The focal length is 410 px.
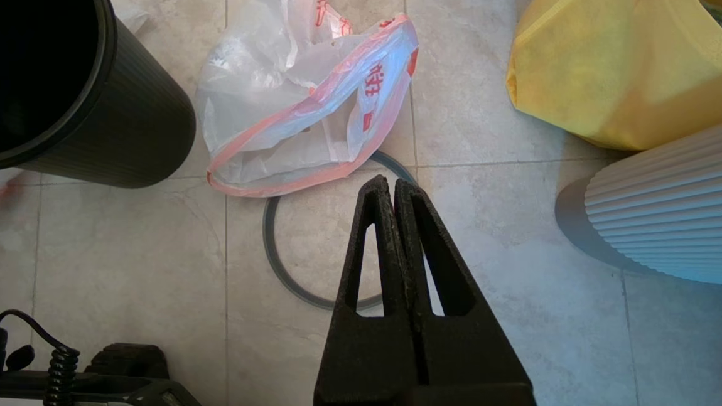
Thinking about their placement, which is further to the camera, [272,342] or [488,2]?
[488,2]

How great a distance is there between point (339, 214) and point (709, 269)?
18.34 inches

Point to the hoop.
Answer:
(283, 274)

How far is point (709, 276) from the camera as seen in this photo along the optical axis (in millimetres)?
440

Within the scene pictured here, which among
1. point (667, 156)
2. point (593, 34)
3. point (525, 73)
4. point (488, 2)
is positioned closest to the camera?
point (667, 156)

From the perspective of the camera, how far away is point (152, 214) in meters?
0.646

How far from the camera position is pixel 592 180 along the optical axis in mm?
529

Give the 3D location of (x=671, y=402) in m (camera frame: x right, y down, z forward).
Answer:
(0.466, 0.300, 0.585)

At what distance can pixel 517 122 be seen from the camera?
648mm

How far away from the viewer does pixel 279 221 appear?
2.101 feet

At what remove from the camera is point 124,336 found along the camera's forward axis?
0.619 metres

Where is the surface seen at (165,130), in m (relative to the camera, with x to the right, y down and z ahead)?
(-0.273, -0.102, 0.556)

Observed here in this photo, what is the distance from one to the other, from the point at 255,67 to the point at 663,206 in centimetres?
54.5

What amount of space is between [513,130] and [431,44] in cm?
19.9

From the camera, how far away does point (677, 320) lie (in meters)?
0.602

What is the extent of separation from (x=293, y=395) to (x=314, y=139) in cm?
39.3

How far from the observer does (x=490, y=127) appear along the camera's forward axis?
648 mm

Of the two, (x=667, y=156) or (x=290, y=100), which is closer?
(x=667, y=156)
